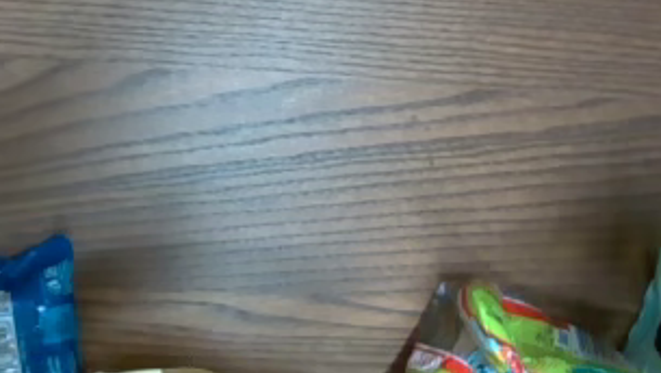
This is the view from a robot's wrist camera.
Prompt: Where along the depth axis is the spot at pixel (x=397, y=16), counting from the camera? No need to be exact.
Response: about 399 millimetres

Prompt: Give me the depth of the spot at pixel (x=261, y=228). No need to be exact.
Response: about 385 millimetres

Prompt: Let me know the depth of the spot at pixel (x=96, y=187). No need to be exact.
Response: about 358 millimetres

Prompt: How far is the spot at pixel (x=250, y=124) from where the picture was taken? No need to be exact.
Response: about 379 millimetres

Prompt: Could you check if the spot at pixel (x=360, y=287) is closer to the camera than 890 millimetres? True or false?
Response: true

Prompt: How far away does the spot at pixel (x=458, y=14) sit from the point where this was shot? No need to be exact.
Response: about 409 millimetres

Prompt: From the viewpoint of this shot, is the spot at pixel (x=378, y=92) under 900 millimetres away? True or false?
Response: true

